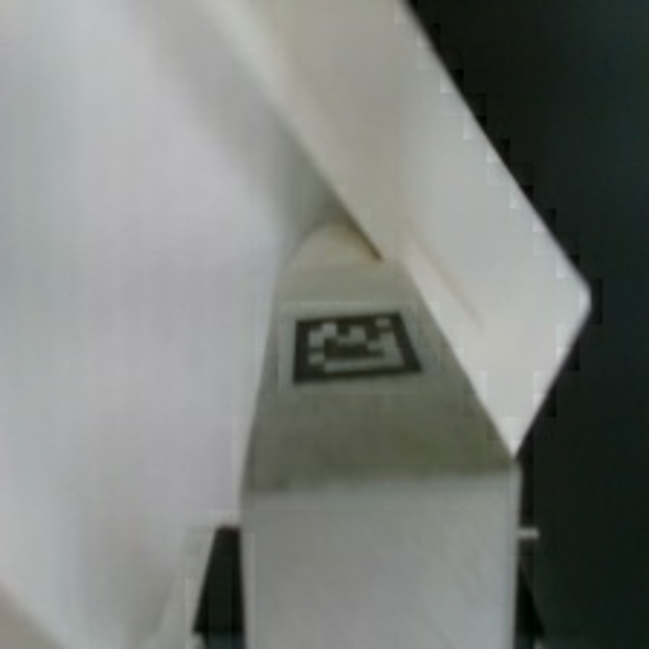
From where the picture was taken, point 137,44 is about 5.0in away.
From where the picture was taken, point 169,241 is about 5.3in away.
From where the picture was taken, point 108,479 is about 5.7in away.
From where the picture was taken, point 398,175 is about 4.4in away.
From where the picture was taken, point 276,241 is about 5.4in away.
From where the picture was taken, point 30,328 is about 5.4in away.
